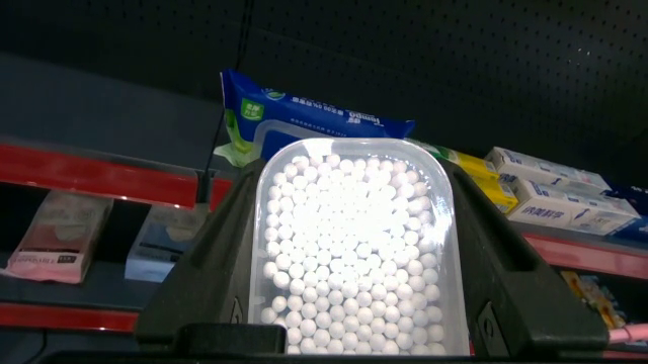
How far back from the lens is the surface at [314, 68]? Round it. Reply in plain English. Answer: The z-distance from the camera to the surface at [314, 68] is 0.60 meters.
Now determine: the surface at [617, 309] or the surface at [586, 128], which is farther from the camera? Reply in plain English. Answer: Comparing the surface at [617, 309] with the surface at [586, 128], the object at greater depth is the surface at [617, 309].
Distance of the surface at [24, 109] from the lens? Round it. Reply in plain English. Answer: The surface at [24, 109] has a depth from the camera of 0.35 meters.
